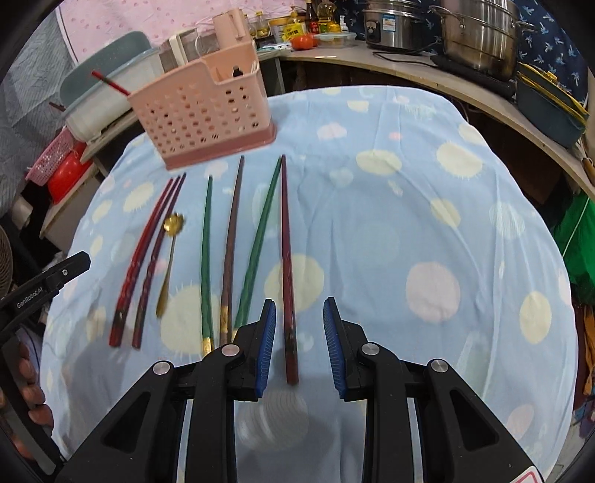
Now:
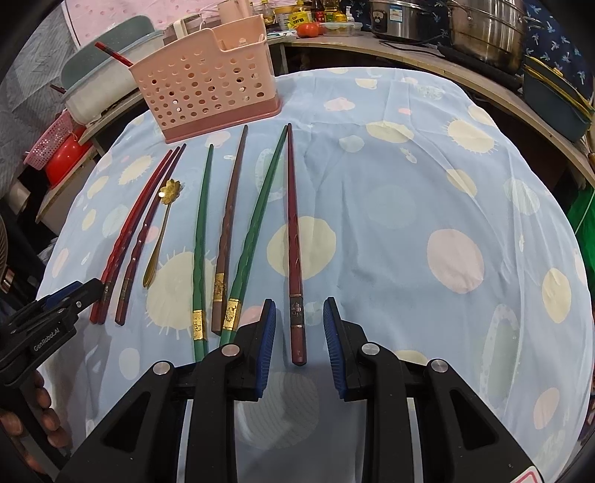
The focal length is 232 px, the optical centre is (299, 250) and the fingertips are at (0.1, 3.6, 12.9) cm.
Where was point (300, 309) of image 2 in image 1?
[293, 339]
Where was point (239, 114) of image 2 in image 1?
[236, 143]
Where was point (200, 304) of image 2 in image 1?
[209, 333]
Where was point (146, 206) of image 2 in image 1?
[152, 237]
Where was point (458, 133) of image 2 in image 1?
[447, 158]
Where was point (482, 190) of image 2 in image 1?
[466, 218]
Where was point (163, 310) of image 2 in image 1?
[176, 338]
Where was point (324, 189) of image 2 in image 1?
[315, 227]
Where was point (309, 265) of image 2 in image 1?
[300, 300]
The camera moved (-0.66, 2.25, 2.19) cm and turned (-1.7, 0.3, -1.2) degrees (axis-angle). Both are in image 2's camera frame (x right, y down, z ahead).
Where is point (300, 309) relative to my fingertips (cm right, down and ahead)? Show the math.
Same point in image 1: (293, 339)
Lens distortion: too large to triangulate
Depth ≈ 13.0 cm
Right of the camera = (x - centre x) × depth / focal length = (300 - 299) × 13.0 / 232 = 0.1 cm
Down from the camera = (y - centre y) × depth / focal length = (309 - 250) × 13.0 / 232 = 3.3 cm
Offset = (right, down, depth) - fingertips = (0.1, 3.3, 13.0) - (0.1, 3.6, 12.9) = (0.0, -0.3, 0.1) cm
Would closing now pinch that exact spot? yes
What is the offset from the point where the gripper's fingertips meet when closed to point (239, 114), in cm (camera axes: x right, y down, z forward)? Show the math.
Same point in image 1: (236, 143)
Lens distortion: too large to triangulate
Depth ≈ 25.9 cm
Right of the camera ≈ -7.8 cm
Down from the camera ≈ -17.8 cm
Offset = (right, down, depth) - fingertips = (-7.8, -17.8, 25.9) - (0.1, 3.6, 12.9) = (-7.9, -21.4, 13.0) cm
Would closing now pinch that exact spot? no
